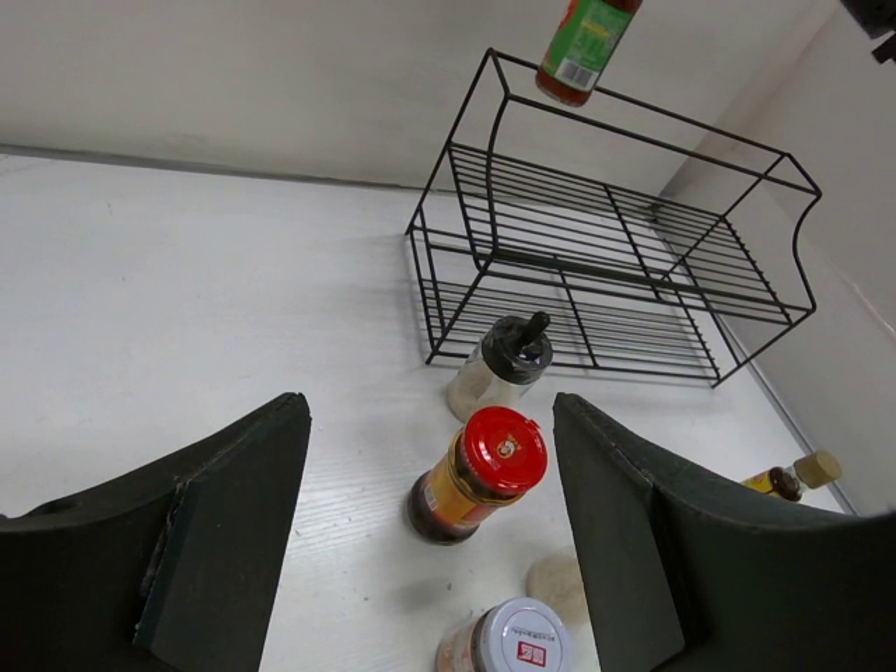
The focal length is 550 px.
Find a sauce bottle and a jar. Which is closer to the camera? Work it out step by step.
Sauce bottle: at (592, 28), depth ≈ 44.9 cm
Jar: at (496, 461), depth ≈ 37.2 cm
Comparison: 37.2 < 44.9
Closer to the camera: jar
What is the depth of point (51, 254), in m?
0.48
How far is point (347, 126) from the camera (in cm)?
66.0
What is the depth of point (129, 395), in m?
0.43
